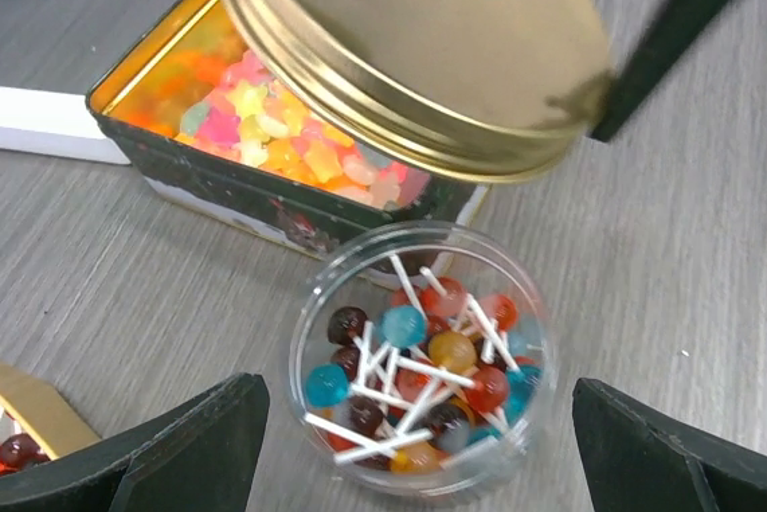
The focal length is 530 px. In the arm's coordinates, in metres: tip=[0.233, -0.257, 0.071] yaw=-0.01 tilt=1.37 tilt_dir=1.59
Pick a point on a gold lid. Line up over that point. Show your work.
Gold lid: pixel (470, 89)
Spot straight below the gripper: (425, 401)
Offset right in the picture ≈ 0.022 m
Offset up in the picture ≈ 0.023 m
Picture right, in the arm's axes = (cos(yaw), sin(yaw)) = (cos(-0.01), sin(-0.01)) = (1.000, -0.010)
Picture up, in the arm's axes = (-sin(yaw), cos(yaw)) = (0.010, 1.000)
Move = offset right × picture right + offset up × picture up = 0.022 × (1.000, -0.010) + 0.023 × (0.010, 1.000) = (0.022, 0.023) m
New position = tip + move = (0.233, -0.257) + (0.022, 0.023) = (0.255, -0.234) m
Length of the move = √(0.022² + 0.023²) = 0.032 m
Lined up already (within 0.02 m)? 0.032 ≥ 0.02, so no
